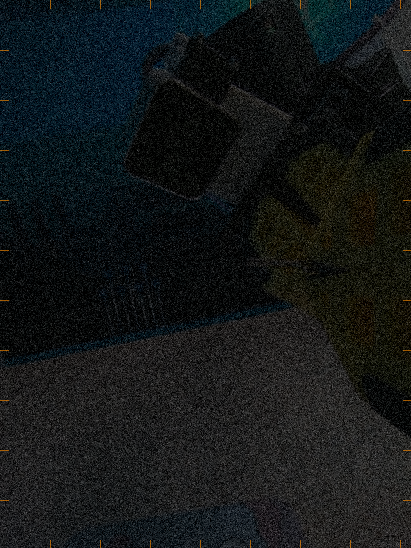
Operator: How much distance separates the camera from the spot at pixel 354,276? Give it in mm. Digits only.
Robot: 66
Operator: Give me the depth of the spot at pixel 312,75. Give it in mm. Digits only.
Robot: 215
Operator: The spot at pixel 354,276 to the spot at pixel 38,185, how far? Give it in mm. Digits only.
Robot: 691
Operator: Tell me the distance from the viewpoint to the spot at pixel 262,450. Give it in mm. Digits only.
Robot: 320
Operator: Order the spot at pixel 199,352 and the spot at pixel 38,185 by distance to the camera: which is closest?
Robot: spot at pixel 199,352
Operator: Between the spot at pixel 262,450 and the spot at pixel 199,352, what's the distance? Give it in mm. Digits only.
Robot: 244
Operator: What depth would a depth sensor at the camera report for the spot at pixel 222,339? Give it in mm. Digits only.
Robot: 585
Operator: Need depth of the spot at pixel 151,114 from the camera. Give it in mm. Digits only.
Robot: 132
